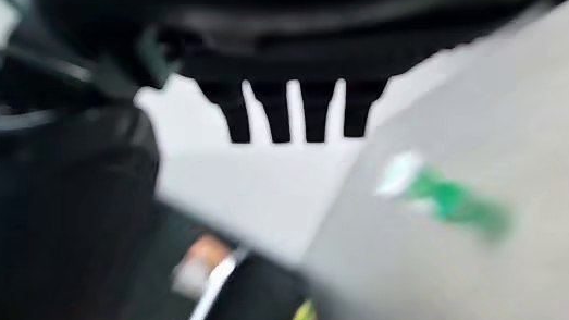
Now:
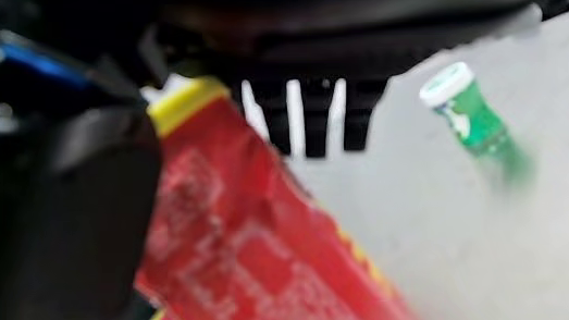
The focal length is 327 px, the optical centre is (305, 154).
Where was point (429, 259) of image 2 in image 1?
[465, 319]
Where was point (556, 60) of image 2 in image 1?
[561, 66]
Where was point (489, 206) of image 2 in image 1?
[506, 262]
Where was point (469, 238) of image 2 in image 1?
[492, 300]
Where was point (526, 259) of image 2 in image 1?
out of view
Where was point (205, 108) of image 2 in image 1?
moved
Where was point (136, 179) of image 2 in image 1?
on the gripper
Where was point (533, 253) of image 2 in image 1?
out of view
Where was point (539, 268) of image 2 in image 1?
out of view
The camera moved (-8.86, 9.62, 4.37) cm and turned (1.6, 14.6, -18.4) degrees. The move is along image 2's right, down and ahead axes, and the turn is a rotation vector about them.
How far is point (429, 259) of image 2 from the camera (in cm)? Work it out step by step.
In image 1: (465, 319)
Lens distortion: small
Without the rotation = (465, 319) rotated by (-1.6, -14.6, 18.4) degrees = (318, 347)
Shift in x = 318 - 429 = -111 px
Pixels from centre = 318 - 305 = 13 px
Depth = (focal length * move right - pixels from centre * move ahead) / shift = (327 * (-8.86) - 13 * 4.37) / (-111) = (-2897.22 - 56.81) / (-111) = -2954.03 / (-111) = 26.6 cm
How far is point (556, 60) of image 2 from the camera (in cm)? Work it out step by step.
In image 1: (561, 66)
Lens distortion: small
Without the rotation = (561, 66) rotated by (-1.6, -14.6, 18.4) degrees = (458, 148)
Shift in x = 458 - 556 = -98 px
Pixels from centre = 458 - 305 = 153 px
Depth = (focal length * move right - pixels from centre * move ahead) / shift = (327 * (-8.86) - 153 * 4.37) / (-98) = (-2897.22 - 668.61) / (-98) = -3565.83 / (-98) = 36.4 cm
